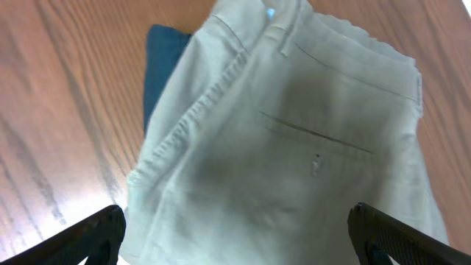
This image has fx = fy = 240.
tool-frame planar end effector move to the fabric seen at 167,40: left by 8cm / up by 5cm
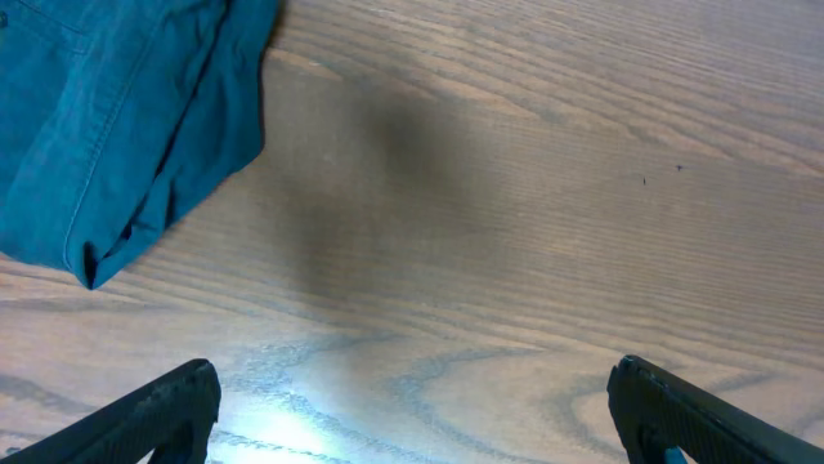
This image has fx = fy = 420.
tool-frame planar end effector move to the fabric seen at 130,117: left by 16cm / up by 3cm
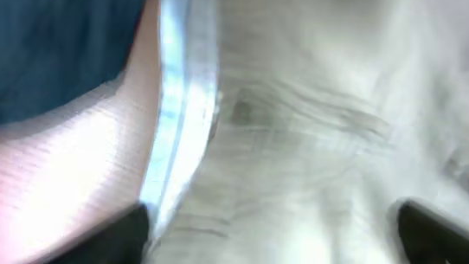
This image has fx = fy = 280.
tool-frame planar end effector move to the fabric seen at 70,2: left by 11cm / up by 6cm
